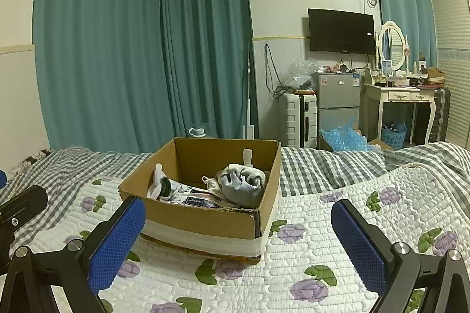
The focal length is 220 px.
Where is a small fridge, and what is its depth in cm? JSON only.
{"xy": [337, 101], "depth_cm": 166.9}
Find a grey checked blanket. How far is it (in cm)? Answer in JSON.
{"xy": [330, 170], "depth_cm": 44.8}
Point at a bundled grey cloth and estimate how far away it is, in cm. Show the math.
Pixel: (243, 182)
Endpoints: (216, 182), (264, 190)
Size in pixels = √((264 - 216)² + (190 - 182)²) = 49 px
Actual size ≈ 6.9 cm
Depth = focal length × actual size / size in pixels = 220 × 6.9 / 49 = 31.0 cm
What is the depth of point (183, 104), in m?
2.216
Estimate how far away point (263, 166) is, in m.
0.393
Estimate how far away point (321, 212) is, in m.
0.342
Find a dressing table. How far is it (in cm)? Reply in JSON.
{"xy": [402, 97], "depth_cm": 155.8}
